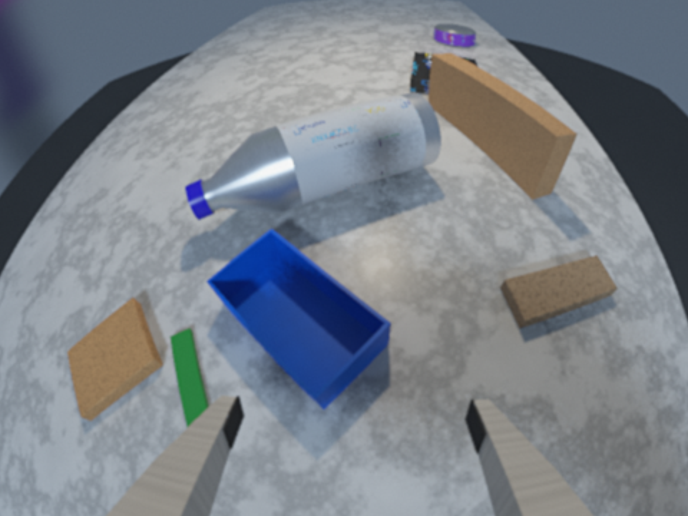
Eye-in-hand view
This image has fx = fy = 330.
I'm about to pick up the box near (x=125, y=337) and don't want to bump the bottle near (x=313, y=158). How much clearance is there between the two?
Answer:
7.8 cm.
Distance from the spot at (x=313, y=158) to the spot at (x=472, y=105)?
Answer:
18.0 cm.
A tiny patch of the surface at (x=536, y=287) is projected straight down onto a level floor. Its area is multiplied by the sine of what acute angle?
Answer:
90°.
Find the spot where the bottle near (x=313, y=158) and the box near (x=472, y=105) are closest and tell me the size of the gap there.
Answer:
7.0 cm.
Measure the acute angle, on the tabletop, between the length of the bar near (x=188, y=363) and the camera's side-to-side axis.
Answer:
67°.
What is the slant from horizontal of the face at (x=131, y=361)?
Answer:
0°.
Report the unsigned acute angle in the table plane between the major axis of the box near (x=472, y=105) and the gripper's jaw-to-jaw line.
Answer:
67°.
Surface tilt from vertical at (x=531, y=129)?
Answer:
0°.
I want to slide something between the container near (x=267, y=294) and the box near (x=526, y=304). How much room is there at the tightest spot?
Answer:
8.4 cm.
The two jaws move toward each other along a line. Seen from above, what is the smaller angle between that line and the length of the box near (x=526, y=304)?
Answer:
14°.
